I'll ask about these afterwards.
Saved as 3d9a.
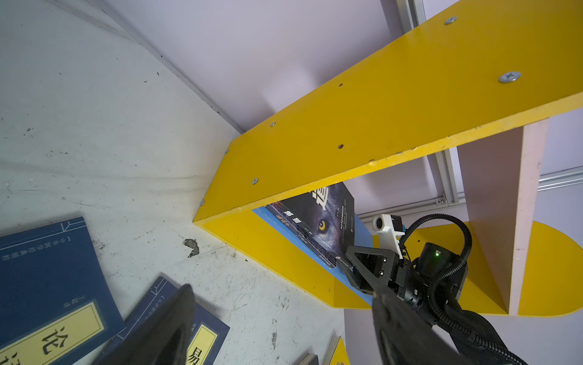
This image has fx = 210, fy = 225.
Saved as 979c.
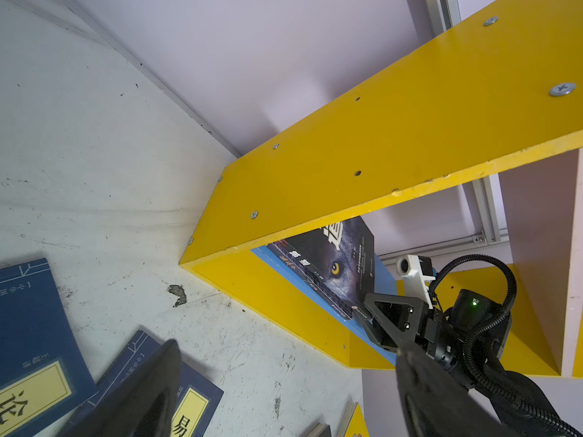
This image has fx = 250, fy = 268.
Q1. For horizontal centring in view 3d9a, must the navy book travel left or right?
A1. right

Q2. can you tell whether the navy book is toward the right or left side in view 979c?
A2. left

